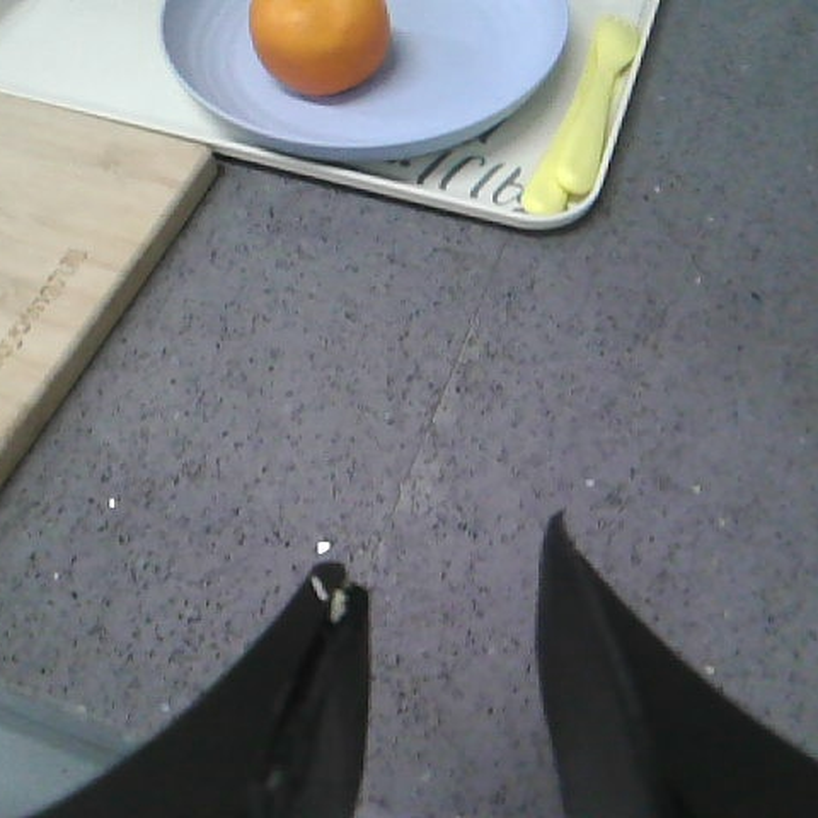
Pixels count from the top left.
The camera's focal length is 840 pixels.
| horizontal and vertical fingertip correction for the cutting board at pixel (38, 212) (centimetres) | 19.9 to the left; 0.7 up |
| the cutting board approach-axis distance ahead of gripper (centimetres) | 31.9 |
